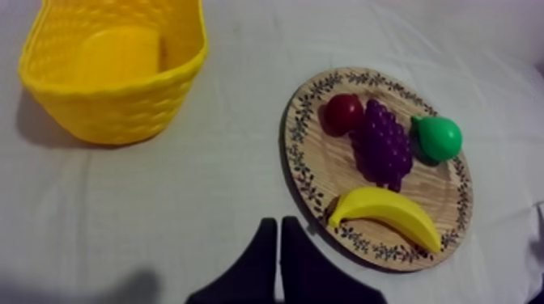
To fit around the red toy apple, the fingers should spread 5.2 cm.
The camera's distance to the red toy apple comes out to 39.2 cm.
